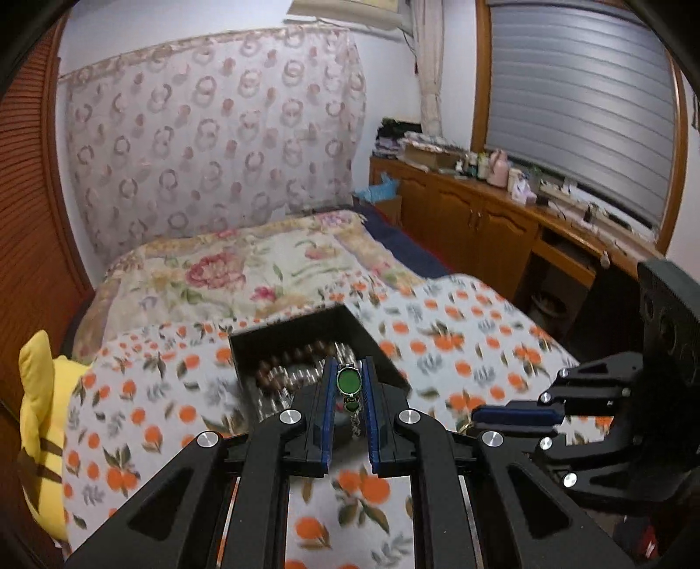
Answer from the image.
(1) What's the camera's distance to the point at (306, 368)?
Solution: 0.283 m
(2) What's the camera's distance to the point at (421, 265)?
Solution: 1.036 m
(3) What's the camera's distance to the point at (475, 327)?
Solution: 0.354 m
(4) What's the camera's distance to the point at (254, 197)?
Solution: 1.839 m
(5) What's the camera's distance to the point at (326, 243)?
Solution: 1.173 m
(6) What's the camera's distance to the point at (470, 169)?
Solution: 1.595 m
